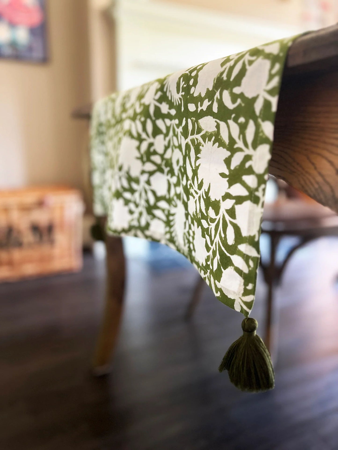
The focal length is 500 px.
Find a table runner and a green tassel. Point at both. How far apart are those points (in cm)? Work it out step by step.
Table runner: pixel (194, 167), depth ≈ 56.1 cm
Green tassel: pixel (248, 361), depth ≈ 48.7 cm
Gap across the image ≈ 20.6 cm
Depth gap = 56.1 − 48.7 = 7.4 cm
Distance = √(gap across the image² + depth gap²) = √(20.6² + 7.4²) = 21.9 cm
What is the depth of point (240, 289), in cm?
48.4
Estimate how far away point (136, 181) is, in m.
0.707
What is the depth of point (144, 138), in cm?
66.9
